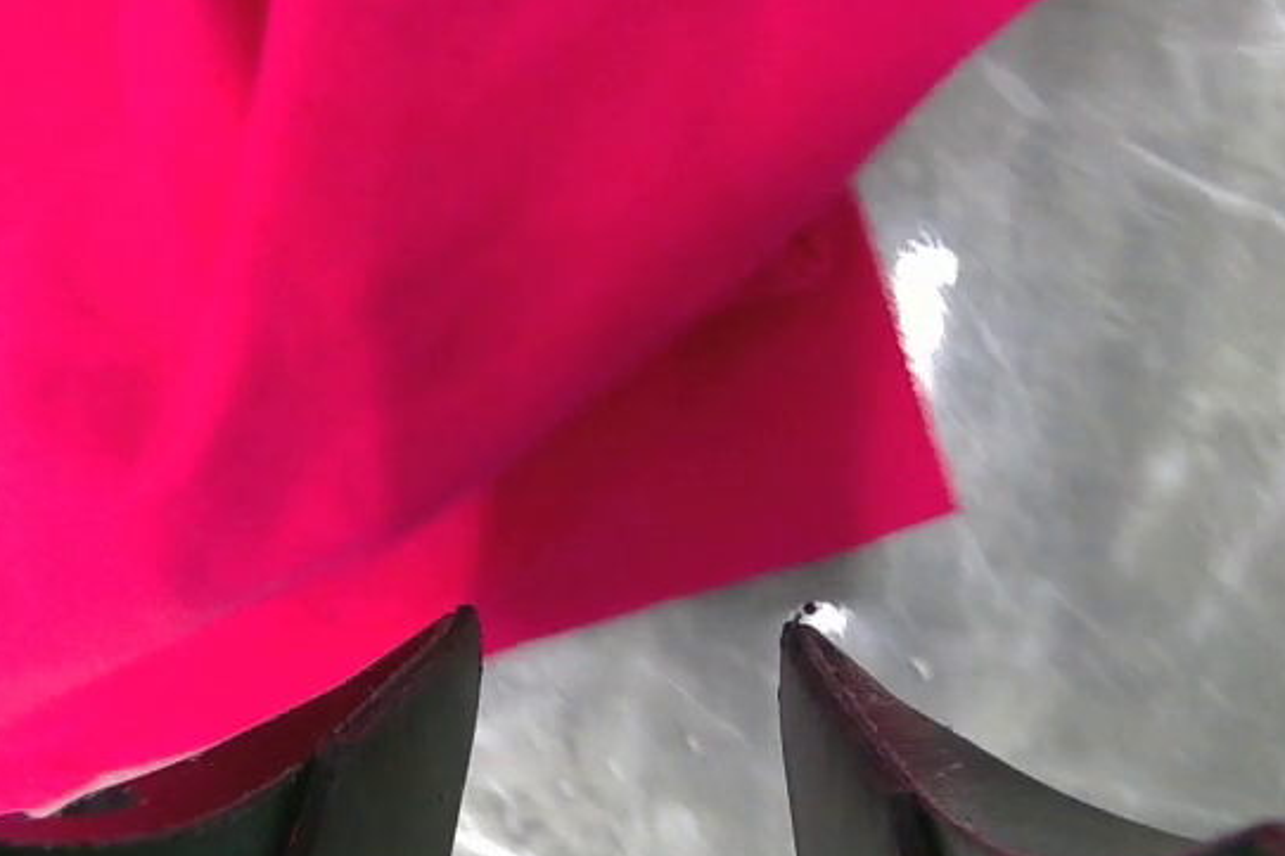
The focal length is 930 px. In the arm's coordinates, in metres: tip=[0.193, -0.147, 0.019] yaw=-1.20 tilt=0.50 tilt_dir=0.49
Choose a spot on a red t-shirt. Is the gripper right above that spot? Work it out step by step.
Red t-shirt: pixel (387, 311)
Where the gripper would land: (636, 605)
Offset right in the image ≈ -0.037 m
Offset up in the image ≈ 0.051 m
Image right, in the arm's axes = (cos(yaw), sin(yaw)) = (cos(-1.20), sin(-1.20)) = (0.362, -0.932)
Image up, in the arm's axes = (-sin(yaw), cos(yaw)) = (0.932, 0.362)
Move = offset right · image right + offset up · image up = -0.037 · (0.362, -0.932) + 0.051 · (0.932, 0.362) = (0.034, 0.053) m
Goal = tip + move = (0.193, -0.147) + (0.034, 0.053) = (0.227, -0.094) m
Length of the move = √(0.034² + 0.053²) = 0.063 m
Lined up (within 0.02 m)? 0.063 ≥ 0.02, so no
